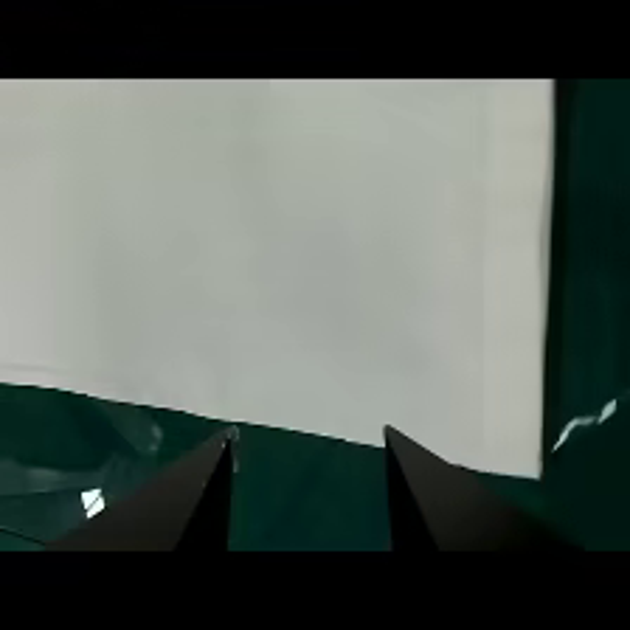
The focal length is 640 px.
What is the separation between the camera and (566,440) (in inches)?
10.89

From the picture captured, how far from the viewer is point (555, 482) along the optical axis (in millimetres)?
284

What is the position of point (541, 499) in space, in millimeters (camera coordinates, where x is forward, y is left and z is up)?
(289, -120, -67)

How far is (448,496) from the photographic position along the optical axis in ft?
0.422

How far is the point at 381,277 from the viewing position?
290 mm

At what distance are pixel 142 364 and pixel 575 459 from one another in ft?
0.758

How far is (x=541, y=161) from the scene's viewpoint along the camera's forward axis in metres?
0.246

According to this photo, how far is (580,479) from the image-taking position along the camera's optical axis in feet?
0.918

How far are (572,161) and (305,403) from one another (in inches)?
6.42

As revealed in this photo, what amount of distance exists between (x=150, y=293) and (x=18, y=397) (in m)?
0.132

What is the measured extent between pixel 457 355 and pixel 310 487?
0.115 m

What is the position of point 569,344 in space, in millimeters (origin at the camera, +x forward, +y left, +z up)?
(263, -121, 2)

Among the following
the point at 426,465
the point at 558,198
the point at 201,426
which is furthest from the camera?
the point at 201,426

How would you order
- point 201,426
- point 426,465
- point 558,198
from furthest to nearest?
1. point 201,426
2. point 558,198
3. point 426,465

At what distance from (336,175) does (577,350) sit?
0.411ft

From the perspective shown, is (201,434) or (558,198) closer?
(558,198)

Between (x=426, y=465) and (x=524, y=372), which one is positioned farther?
(x=524, y=372)

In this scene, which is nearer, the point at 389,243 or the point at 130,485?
the point at 389,243

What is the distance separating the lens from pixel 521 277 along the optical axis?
0.262 metres

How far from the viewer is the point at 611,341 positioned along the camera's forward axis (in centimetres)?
25.6

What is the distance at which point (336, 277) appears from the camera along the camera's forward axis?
301 millimetres

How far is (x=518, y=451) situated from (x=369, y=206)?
12.7 centimetres

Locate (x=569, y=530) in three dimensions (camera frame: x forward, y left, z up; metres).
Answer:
(0.289, -0.132, -0.081)
